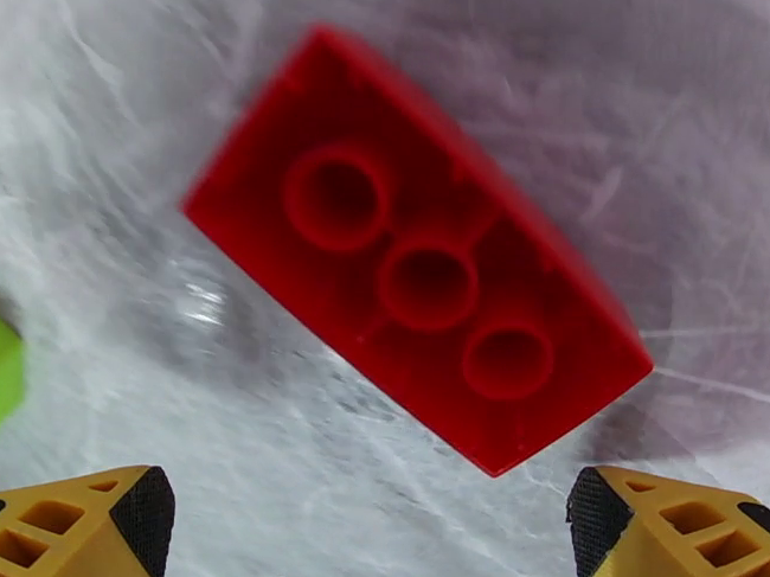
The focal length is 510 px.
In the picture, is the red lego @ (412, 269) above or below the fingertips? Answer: In the picture, the red lego @ (412, 269) is above the fingertips.
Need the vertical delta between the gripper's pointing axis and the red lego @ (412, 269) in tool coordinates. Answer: The TCP, moving up or down in the tool frame to center on the red lego @ (412, 269), needs to go 5.2 cm up.
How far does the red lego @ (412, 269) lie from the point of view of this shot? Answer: The camera sees the red lego @ (412, 269) at a depth of 6.7 cm.
